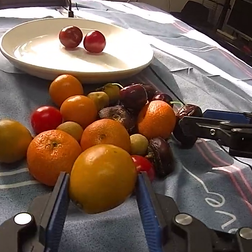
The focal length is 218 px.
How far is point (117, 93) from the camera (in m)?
0.259
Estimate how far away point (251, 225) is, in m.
0.144
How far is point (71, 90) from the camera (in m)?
0.235
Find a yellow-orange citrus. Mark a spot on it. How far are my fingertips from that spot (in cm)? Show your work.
Where the fingertips would meet: pixel (102, 181), depth ≈ 13.1 cm
Yellow-orange citrus: pixel (102, 177), depth ≈ 10.8 cm
Forward = object depth − fingertip depth = 10.8 − 13.1 = -2.3 cm
Right of the fingertips ≈ 0.0 cm
Down from the fingertips ≈ -0.8 cm
Distance = √(forward² + right² + down²) = √((-2.3)² + 0.0² + (-0.8)²) = 2.4 cm
